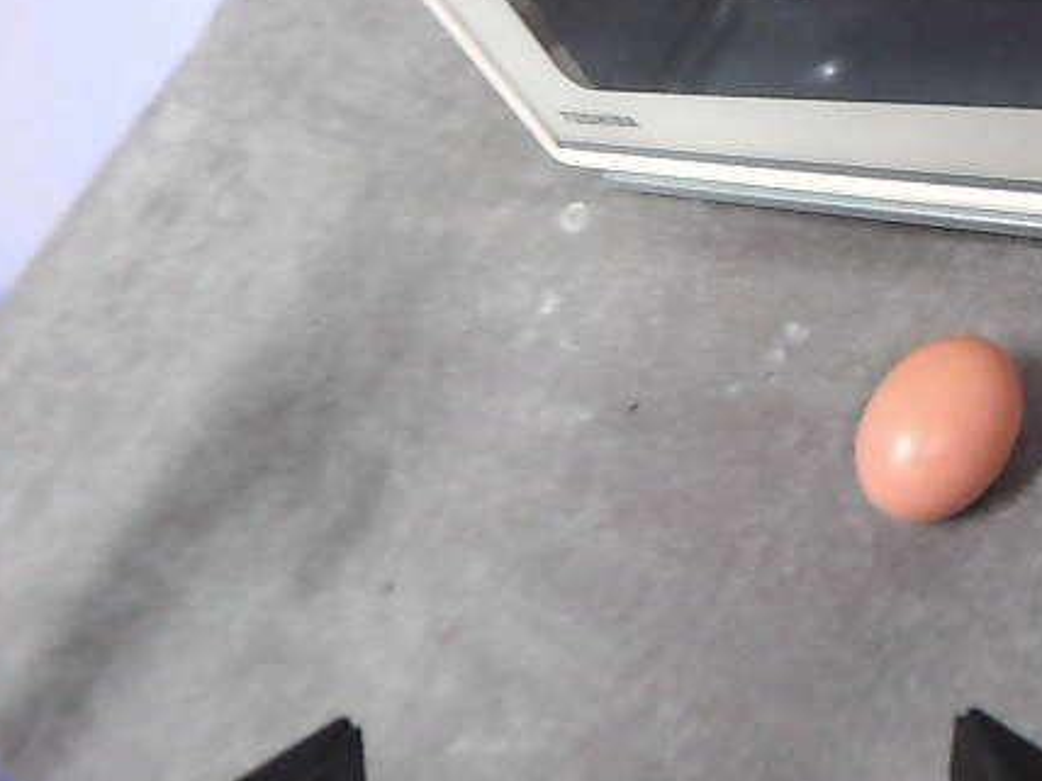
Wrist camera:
### Wider than 2 centimetres? I mean the egg located at (x=943, y=417).
yes

